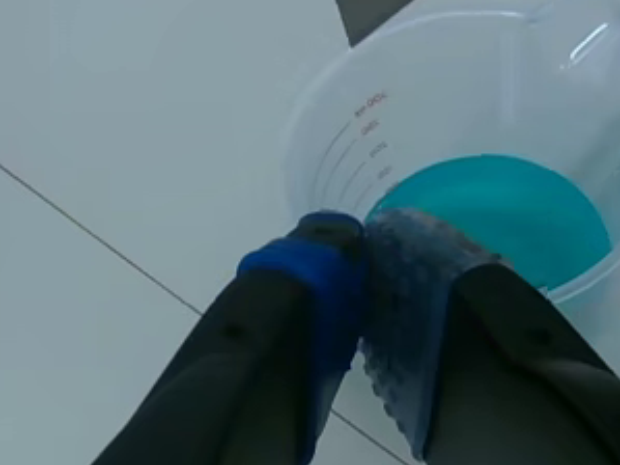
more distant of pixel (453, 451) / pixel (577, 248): Pixel (577, 248)
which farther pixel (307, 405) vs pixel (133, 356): Pixel (133, 356)
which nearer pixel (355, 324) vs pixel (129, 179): Pixel (355, 324)
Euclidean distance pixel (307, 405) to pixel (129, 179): 24cm
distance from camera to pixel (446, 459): 11cm
